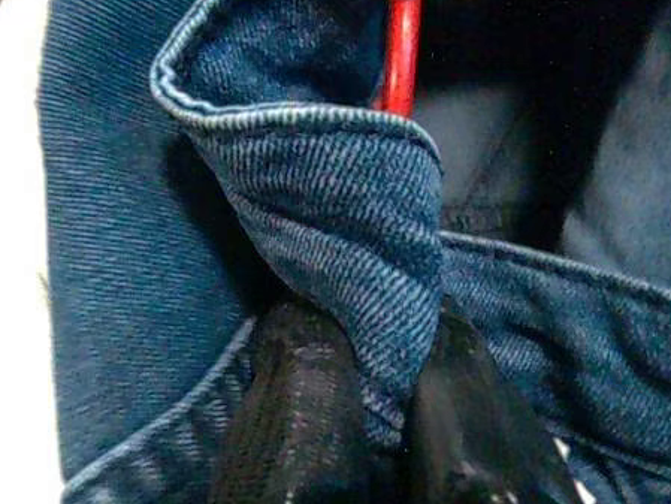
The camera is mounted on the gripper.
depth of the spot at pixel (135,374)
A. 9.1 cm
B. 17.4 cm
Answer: A.
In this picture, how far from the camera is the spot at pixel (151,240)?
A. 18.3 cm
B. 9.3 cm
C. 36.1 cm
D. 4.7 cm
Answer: B.
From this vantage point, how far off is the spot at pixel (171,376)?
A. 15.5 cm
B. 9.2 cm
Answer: B.
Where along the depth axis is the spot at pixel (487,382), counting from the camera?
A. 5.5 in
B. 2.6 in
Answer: B.
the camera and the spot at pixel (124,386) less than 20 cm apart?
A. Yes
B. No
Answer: A.
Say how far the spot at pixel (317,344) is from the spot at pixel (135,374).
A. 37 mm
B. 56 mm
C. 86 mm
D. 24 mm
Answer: A.
